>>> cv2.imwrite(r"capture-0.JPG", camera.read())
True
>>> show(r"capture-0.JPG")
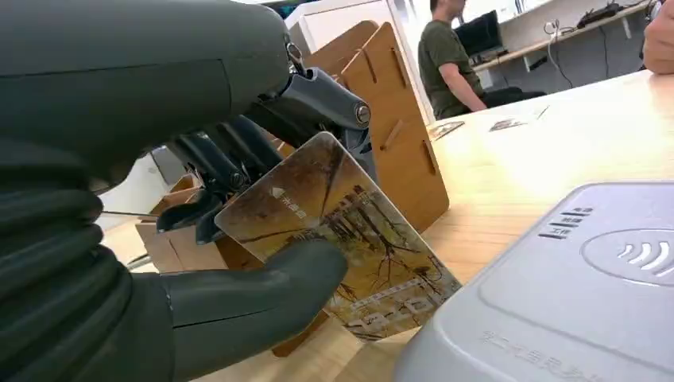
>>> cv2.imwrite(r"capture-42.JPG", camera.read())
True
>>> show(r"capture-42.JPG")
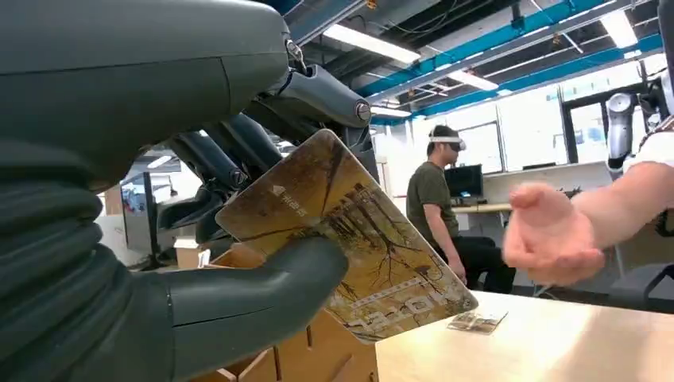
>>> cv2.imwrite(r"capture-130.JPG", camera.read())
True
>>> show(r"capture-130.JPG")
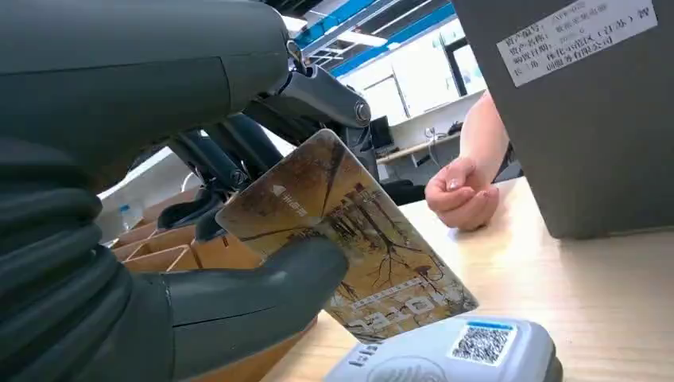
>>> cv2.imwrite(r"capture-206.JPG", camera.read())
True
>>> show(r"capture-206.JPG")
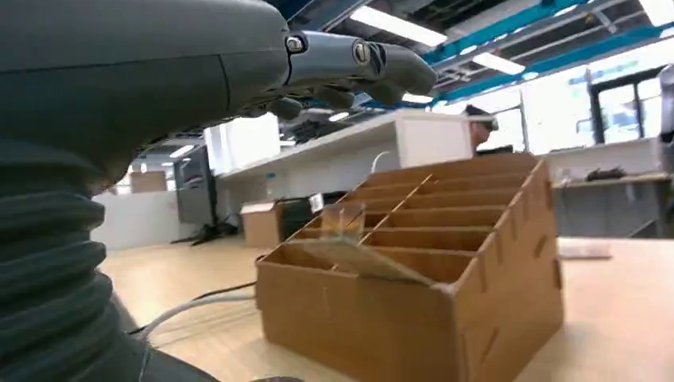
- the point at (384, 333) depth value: 0.205 metres
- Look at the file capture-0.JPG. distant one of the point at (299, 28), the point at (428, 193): The point at (299, 28)
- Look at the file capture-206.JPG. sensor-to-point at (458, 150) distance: 0.709 metres
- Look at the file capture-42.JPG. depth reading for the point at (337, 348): 0.217 metres
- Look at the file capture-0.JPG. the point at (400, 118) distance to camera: 0.226 metres
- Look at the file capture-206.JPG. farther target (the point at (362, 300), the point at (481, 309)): The point at (362, 300)
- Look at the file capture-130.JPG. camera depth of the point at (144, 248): 0.284 metres
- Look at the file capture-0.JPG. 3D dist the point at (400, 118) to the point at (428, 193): 0.056 metres
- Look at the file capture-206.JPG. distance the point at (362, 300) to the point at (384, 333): 0.023 metres
